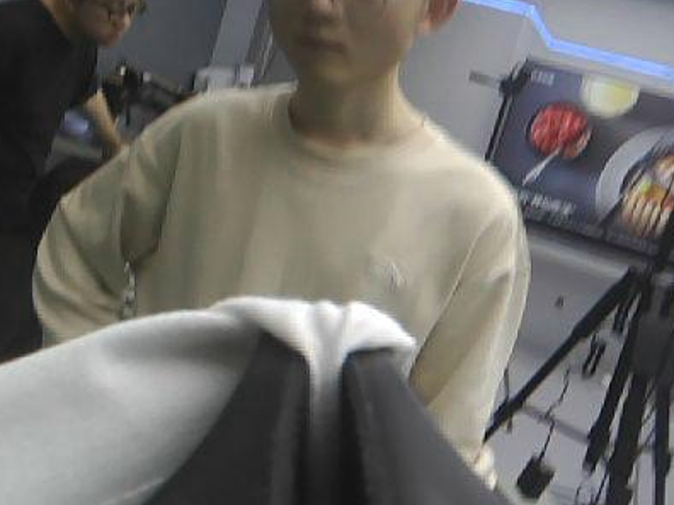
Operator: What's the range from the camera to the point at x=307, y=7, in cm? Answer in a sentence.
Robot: From the lens, the point at x=307, y=7 is about 77.2 cm away.
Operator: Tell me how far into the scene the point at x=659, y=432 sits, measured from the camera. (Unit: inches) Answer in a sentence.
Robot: The point at x=659, y=432 sits 69.9 in from the camera.
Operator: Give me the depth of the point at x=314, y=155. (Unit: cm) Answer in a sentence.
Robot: The camera sees the point at x=314, y=155 at a depth of 88.2 cm.
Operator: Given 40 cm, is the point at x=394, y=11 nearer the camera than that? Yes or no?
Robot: no
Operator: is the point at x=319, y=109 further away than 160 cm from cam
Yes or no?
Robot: no
